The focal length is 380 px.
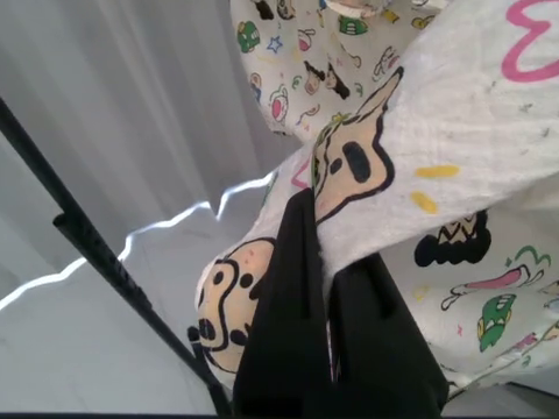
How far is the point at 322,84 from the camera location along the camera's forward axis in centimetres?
60.5

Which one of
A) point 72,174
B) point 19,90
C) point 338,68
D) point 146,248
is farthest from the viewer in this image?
point 146,248

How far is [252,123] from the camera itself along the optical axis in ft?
4.634

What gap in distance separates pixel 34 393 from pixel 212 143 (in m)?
0.967

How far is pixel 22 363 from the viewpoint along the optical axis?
1191 mm

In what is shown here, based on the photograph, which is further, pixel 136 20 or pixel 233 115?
pixel 233 115

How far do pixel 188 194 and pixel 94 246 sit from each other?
3.013 feet

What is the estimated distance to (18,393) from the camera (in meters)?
1.130

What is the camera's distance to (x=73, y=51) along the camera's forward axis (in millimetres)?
988

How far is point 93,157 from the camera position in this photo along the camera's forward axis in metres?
1.212

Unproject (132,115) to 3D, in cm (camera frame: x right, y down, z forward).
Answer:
(-45.7, -29.2, 118.0)

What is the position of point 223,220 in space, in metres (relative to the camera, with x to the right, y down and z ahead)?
(-0.220, 0.045, 1.496)

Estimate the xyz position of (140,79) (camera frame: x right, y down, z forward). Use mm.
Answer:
(-408, -383, 1116)

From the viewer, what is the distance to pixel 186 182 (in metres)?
1.432

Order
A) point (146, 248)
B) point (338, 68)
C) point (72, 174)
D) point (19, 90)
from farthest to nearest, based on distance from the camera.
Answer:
1. point (146, 248)
2. point (72, 174)
3. point (19, 90)
4. point (338, 68)

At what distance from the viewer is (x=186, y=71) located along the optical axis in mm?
1172

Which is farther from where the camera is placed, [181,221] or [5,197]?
[181,221]

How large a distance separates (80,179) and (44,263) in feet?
1.225

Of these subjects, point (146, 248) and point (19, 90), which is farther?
point (146, 248)

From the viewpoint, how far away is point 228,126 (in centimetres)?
137.8

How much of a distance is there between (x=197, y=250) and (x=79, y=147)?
526mm

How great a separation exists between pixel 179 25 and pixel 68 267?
95.8 centimetres

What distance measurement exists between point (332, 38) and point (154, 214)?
1.124m
